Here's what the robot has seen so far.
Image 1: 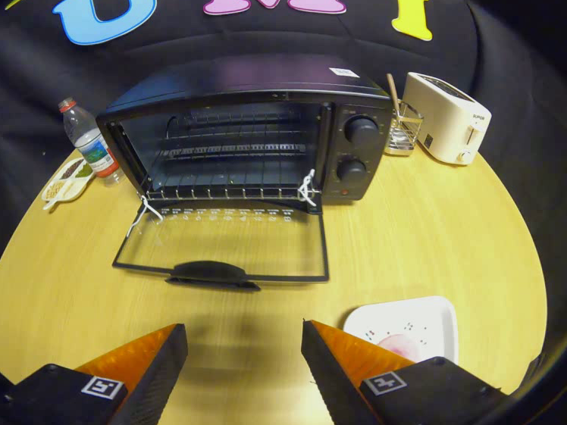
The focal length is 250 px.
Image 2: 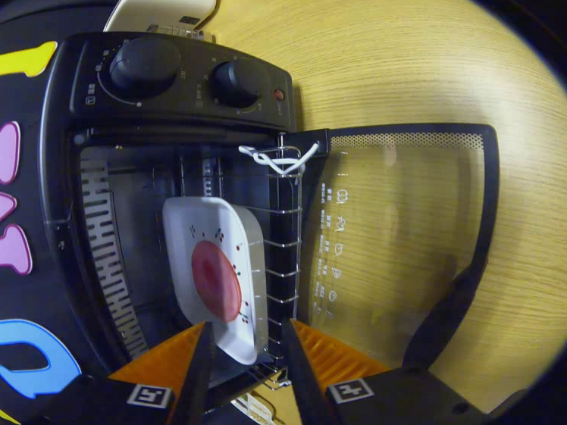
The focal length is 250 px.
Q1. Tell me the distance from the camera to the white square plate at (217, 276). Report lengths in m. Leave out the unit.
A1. 0.188

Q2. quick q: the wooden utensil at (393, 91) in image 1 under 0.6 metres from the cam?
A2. yes

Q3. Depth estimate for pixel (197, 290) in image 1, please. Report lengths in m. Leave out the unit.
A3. 0.282

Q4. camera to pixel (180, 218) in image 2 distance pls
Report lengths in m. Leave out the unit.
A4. 0.210

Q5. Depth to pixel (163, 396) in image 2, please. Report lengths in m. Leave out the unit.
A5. 0.051

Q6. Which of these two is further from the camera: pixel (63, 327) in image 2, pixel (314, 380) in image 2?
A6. pixel (63, 327) in image 2

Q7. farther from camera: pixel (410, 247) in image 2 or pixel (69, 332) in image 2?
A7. pixel (69, 332) in image 2

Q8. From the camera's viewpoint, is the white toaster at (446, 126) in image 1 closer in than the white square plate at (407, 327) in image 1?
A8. no

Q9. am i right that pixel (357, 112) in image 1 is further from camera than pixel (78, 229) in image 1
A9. no

